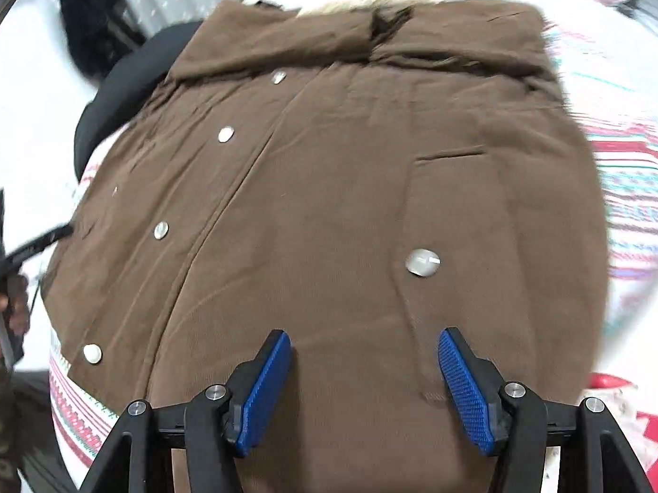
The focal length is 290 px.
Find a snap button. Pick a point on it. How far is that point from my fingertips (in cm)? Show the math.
Where the fingertips would meet: at (367, 338), depth ≈ 12.9 cm
Snap button: at (422, 262), depth ≈ 15.1 cm
Forward = object depth − fingertip depth = 15.1 − 12.9 = 2.2 cm
Right of the fingertips ≈ 2.9 cm
Down from the fingertips ≈ -3.4 cm
Straight-line distance = √(forward² + right² + down²) = √(2.2² + 2.9² + (-3.4)²) = 5.0 cm
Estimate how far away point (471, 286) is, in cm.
13.7
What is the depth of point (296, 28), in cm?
32.0
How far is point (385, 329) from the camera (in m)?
0.14
